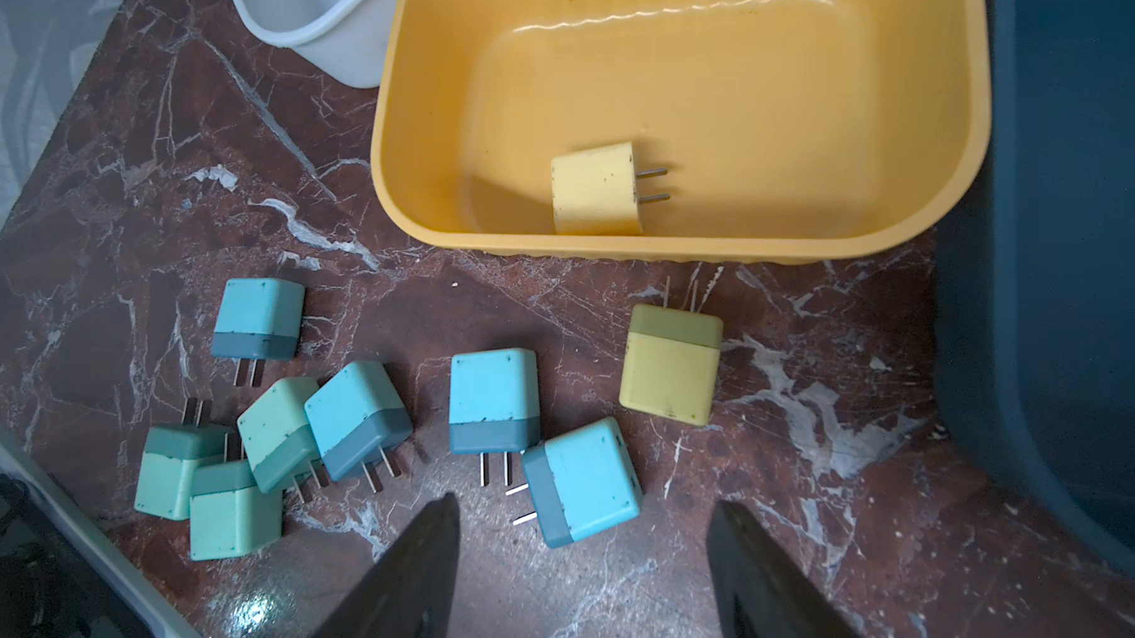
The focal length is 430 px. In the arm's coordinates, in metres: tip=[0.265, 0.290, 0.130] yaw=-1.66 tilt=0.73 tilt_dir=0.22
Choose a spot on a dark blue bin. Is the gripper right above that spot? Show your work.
Dark blue bin: at (1067, 277)
Spot straight below the gripper: (648, 442)
Gap right in the picture ≈ 0.177 m
Gap up in the picture ≈ 0.069 m
Picture right, in the arm's axes = (cos(yaw), sin(yaw)) = (cos(-1.66), sin(-1.66)) = (-0.089, -0.996)
Picture up, in the arm's axes = (-sin(yaw), cos(yaw)) = (0.996, -0.089)
Move = gap right · picture right + gap up · picture up = 0.177 · (-0.089, -0.996) + 0.069 · (0.996, -0.089) = (0.053, -0.182) m
Goal = tip + move = (0.265, 0.290) + (0.053, -0.182) = (0.318, 0.108) m
Length of the move = √(0.053² + (-0.182)²) = 0.190 m
Lined up (within 0.02 m)? 0.190 ≥ 0.02, so no
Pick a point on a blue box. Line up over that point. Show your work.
Blue box: at (495, 382)
Spot straight below the gripper: (648, 442)
Gap right in the picture ≈ -0.071 m
Gap up in the picture ≈ 0.027 m
Picture right, in the arm's axes = (cos(yaw), sin(yaw)) = (cos(-1.66), sin(-1.66)) = (-0.089, -0.996)
Picture up, in the arm's axes = (-sin(yaw), cos(yaw)) = (0.996, -0.089)
Move = gap right · picture right + gap up · picture up = -0.071 · (-0.089, -0.996) + 0.027 · (0.996, -0.089) = (0.033, 0.068) m
Goal = tip + move = (0.265, 0.290) + (0.033, 0.068) = (0.298, 0.358) m
Length of the move = √(0.033² + 0.068²) = 0.076 m
Lined up to begin with (within 0.02 m)? 0.076 ≥ 0.02, so no
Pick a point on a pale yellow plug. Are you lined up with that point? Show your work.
Pale yellow plug: at (596, 201)
Spot straight below the gripper: (648, 442)
Gap right in the picture ≈ -0.019 m
Gap up in the picture ≈ 0.108 m
Picture right, in the arm's axes = (cos(yaw), sin(yaw)) = (cos(-1.66), sin(-1.66)) = (-0.089, -0.996)
Picture up, in the arm's axes = (-sin(yaw), cos(yaw)) = (0.996, -0.089)
Move = gap right · picture right + gap up · picture up = -0.019 · (-0.089, -0.996) + 0.108 · (0.996, -0.089) = (0.109, 0.009) m
Goal = tip + move = (0.265, 0.290) + (0.109, 0.009) = (0.374, 0.299) m
Length of the move = √(0.109² + 0.009²) = 0.109 m
Lined up (within 0.02 m)? 0.109 ≥ 0.02, so no
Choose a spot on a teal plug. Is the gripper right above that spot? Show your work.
Teal plug: at (188, 445)
Spot straight below the gripper: (648, 442)
Gap right in the picture ≈ -0.265 m
Gap up in the picture ≈ -0.009 m
Picture right, in the arm's axes = (cos(yaw), sin(yaw)) = (cos(-1.66), sin(-1.66)) = (-0.089, -0.996)
Picture up, in the arm's axes = (-sin(yaw), cos(yaw)) = (0.996, -0.089)
Move = gap right · picture right + gap up · picture up = -0.265 · (-0.089, -0.996) + (-0.009) · (0.996, -0.089) = (0.015, 0.265) m
Goal = tip + move = (0.265, 0.290) + (0.015, 0.265) = (0.280, 0.555) m
Length of the move = √(0.015² + 0.265²) = 0.265 m
Lined up (within 0.02 m)? 0.265 ≥ 0.02, so no
